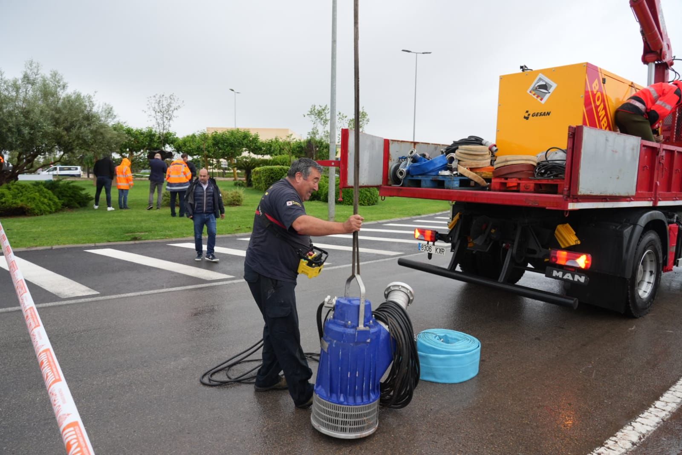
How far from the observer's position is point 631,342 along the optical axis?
500cm

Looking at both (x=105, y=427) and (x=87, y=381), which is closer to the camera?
(x=105, y=427)

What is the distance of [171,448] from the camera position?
9.62ft

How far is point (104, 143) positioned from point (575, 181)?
53.0 ft

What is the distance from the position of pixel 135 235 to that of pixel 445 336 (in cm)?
883

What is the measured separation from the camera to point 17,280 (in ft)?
9.84

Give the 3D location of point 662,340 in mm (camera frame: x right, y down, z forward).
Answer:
(3378, 1188, 5082)

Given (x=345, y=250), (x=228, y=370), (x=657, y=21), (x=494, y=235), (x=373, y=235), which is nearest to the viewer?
(x=228, y=370)

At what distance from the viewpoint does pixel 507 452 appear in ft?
9.78

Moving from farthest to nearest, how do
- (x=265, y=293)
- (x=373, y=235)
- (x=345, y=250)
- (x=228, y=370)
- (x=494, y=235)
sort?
(x=373, y=235)
(x=345, y=250)
(x=494, y=235)
(x=228, y=370)
(x=265, y=293)

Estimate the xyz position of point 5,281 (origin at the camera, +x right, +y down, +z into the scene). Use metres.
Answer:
(-4.78, 0.78, 6.89)

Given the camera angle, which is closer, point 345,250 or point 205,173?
point 205,173

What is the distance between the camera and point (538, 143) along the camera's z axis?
6.20m

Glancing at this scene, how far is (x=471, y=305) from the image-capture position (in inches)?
250

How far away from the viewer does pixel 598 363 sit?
4441 mm

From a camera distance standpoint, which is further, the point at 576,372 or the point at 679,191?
the point at 679,191

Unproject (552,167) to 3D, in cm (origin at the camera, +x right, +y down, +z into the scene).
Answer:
(222, -63, 507)

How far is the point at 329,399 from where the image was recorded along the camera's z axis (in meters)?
3.07

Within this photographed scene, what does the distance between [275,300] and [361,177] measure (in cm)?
294

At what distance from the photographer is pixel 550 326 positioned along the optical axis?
5.53 metres

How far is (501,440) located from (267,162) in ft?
97.4

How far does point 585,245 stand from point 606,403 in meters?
2.23

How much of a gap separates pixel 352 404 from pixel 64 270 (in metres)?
6.50
